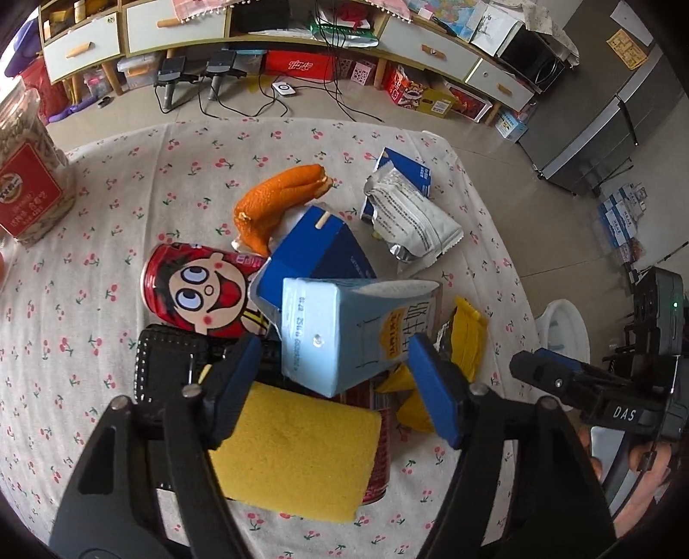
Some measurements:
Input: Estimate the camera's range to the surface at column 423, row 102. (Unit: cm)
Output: It's roughly 94.0cm from the lens.
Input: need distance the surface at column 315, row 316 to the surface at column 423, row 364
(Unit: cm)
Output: I get 4.7cm.
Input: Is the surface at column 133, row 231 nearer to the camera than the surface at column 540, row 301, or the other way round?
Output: The surface at column 133, row 231, I think.
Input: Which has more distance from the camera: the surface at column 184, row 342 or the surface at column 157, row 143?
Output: Probably the surface at column 157, row 143.
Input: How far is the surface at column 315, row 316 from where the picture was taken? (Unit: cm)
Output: It's about 10.5cm away.
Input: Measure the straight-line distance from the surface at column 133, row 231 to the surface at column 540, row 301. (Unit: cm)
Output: Looks like 110.3cm.
